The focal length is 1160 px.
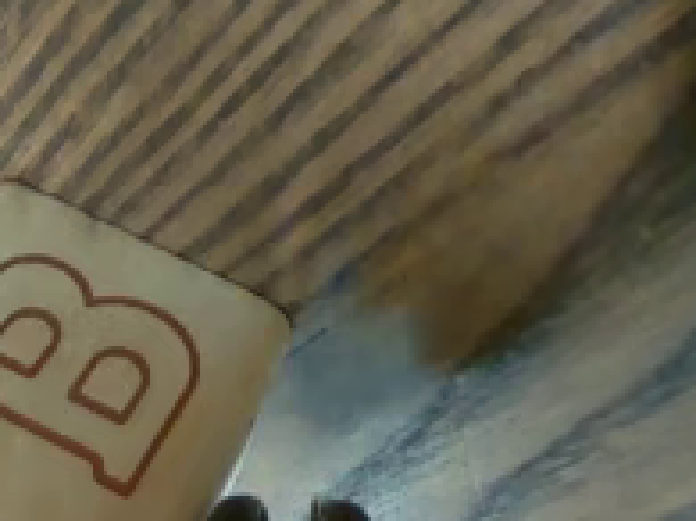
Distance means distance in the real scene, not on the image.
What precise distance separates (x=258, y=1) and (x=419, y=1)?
0.039ft

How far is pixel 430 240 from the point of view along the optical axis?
9.0 centimetres

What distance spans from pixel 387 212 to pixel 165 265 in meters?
0.02

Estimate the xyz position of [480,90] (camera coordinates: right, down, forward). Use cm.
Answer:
(0.9, -1.2, 8.0)

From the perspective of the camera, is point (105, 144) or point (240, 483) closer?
point (105, 144)

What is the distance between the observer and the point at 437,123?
0.270 feet

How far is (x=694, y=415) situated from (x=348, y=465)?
0.110ft

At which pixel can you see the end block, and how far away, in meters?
[48, 376], 0.090 meters

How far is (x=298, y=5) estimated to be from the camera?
3.14 inches

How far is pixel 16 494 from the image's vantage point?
83 millimetres

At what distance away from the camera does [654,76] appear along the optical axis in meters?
0.07

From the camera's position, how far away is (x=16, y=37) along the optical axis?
0.09m

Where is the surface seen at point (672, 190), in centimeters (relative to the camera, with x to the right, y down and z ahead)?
(2.2, -0.5, 8.0)

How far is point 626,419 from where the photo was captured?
3.75 inches

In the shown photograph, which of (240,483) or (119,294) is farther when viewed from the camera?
(240,483)

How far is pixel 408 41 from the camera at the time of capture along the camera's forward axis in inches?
3.10

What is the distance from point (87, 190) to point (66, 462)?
0.03 meters
